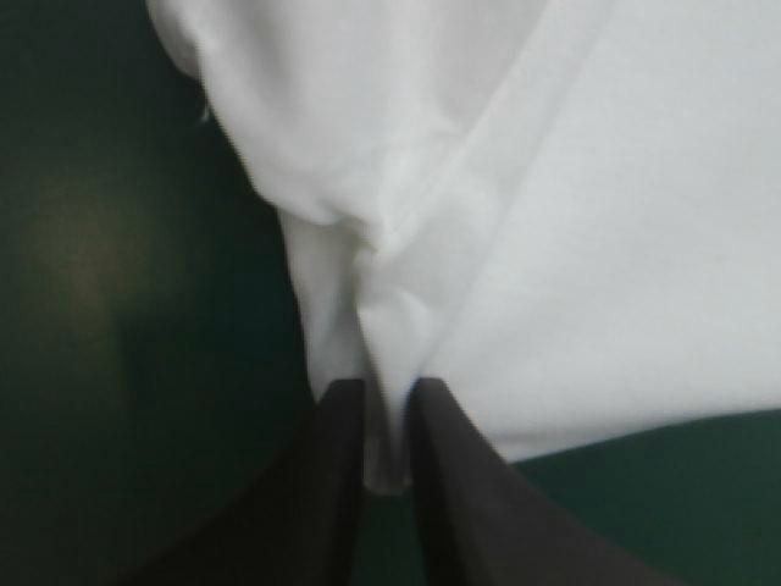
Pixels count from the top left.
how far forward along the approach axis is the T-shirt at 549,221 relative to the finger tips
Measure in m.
0.007

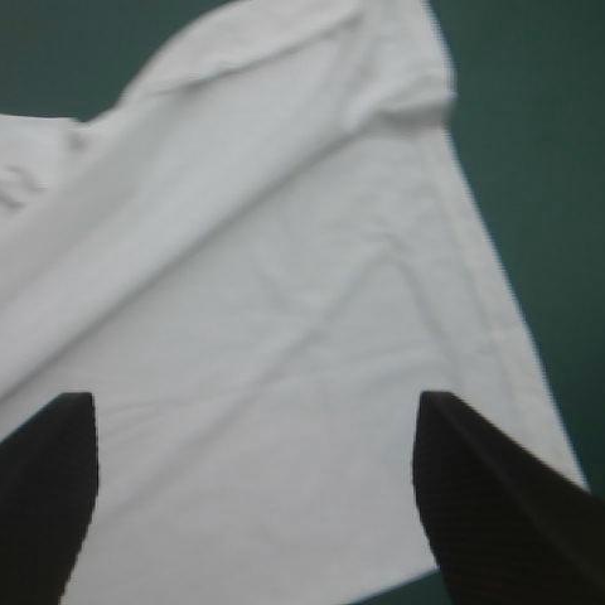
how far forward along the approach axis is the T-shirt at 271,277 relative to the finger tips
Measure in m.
0.270

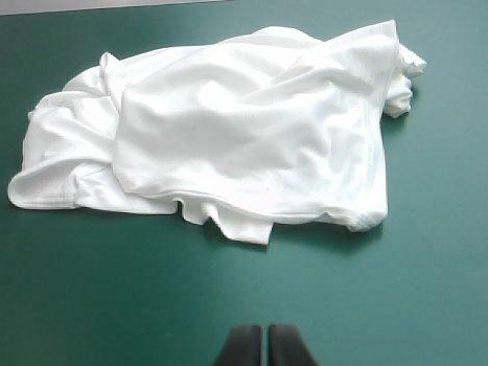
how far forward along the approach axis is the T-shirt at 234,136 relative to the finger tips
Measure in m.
0.293

